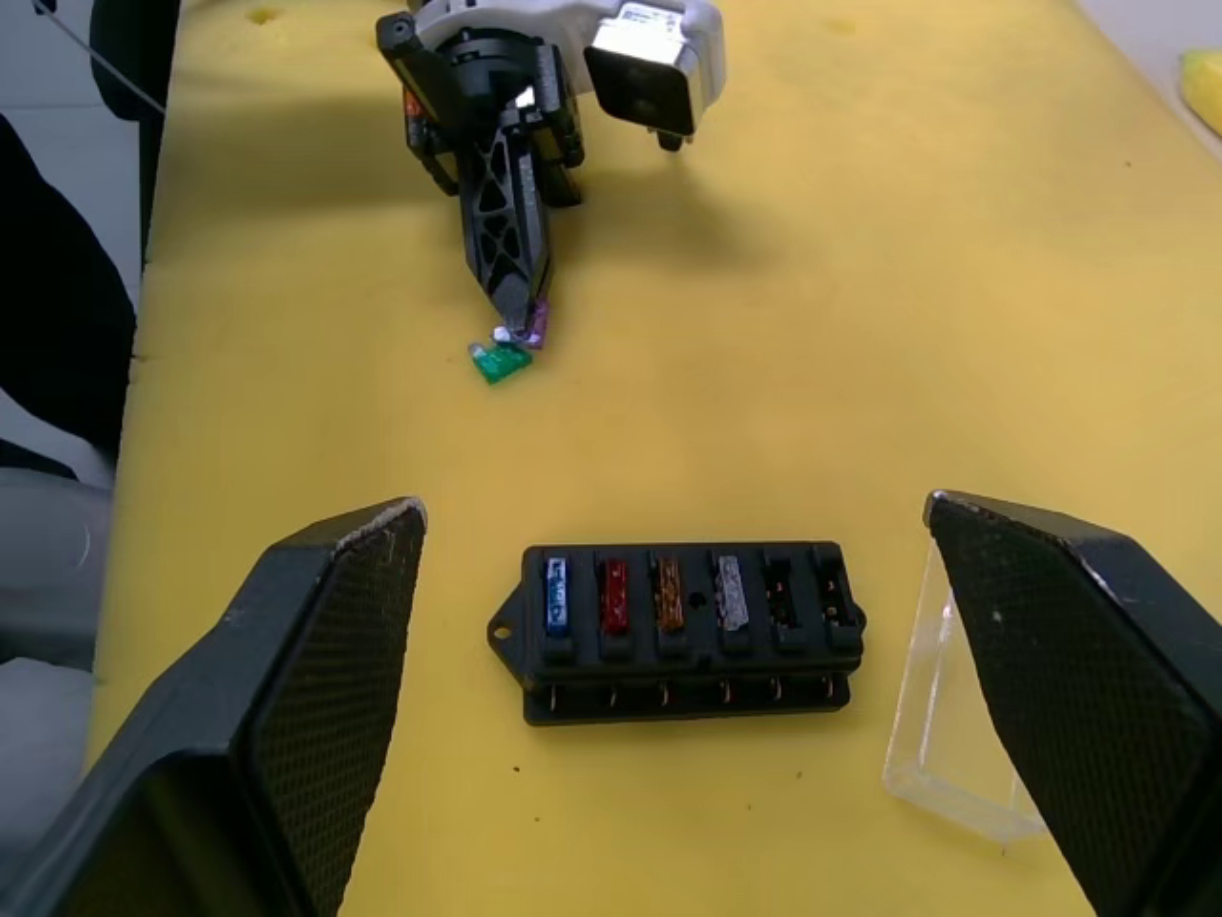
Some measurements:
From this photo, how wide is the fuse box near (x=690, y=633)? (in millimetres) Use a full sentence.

The breadth of the fuse box near (x=690, y=633) is about 43 millimetres.

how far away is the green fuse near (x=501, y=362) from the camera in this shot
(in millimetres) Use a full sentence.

From the lens, the green fuse near (x=501, y=362) is about 250 millimetres away.

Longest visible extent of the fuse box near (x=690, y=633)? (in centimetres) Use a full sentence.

Lengthwise, the fuse box near (x=690, y=633) comes in at around 9.9 centimetres.

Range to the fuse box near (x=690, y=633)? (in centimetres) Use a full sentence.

From the lens, the fuse box near (x=690, y=633) is about 18.9 centimetres away.

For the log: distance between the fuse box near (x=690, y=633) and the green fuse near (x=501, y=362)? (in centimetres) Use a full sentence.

A string stretched from the fuse box near (x=690, y=633) to the green fuse near (x=501, y=362) would measure 11.3 centimetres.

